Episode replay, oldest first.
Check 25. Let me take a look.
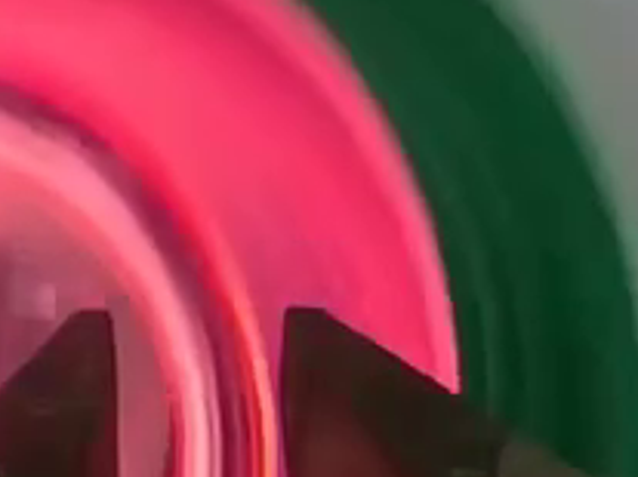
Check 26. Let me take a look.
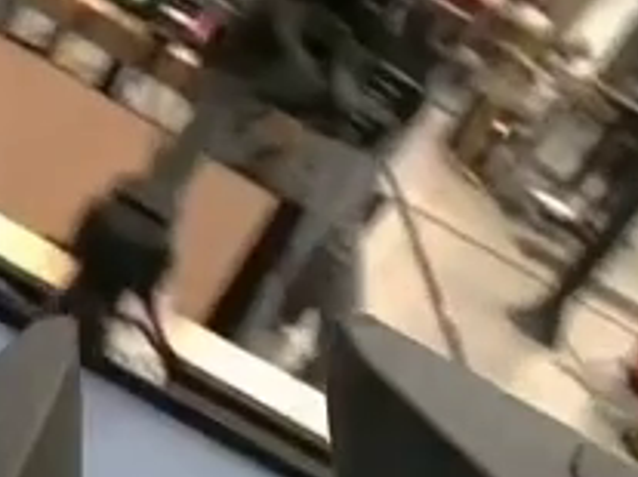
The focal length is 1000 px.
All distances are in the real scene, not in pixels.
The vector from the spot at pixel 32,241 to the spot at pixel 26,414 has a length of 101 cm.
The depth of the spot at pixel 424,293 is 486 cm.
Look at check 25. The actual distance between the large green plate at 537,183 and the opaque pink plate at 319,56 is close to 5 cm.
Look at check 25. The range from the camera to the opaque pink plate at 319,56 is 18 cm.
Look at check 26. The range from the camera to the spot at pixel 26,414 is 8 cm.
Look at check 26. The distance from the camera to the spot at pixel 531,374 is 482 cm.
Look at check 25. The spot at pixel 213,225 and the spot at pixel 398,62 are 5 cm apart.
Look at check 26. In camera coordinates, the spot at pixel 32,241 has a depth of 105 cm.
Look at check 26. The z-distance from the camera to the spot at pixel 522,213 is 588 cm.
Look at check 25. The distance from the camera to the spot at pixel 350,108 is 18 cm.
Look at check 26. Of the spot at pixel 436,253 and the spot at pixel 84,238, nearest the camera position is the spot at pixel 84,238.
